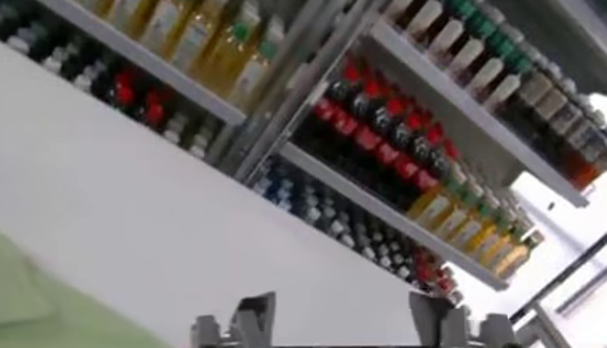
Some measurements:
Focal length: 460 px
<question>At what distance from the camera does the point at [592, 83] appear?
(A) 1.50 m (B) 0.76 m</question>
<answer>A</answer>
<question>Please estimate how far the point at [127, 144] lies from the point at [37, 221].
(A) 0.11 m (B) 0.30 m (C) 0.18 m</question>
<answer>C</answer>
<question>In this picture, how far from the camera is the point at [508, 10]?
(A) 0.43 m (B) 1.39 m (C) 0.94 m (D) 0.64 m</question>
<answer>B</answer>
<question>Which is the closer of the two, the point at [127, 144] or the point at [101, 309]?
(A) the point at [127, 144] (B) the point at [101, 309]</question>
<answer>B</answer>
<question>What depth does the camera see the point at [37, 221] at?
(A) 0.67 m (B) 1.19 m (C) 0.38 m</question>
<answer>C</answer>
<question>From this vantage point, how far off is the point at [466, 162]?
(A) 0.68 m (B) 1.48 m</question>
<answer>B</answer>
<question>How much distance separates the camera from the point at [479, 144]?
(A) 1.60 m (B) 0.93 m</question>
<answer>A</answer>
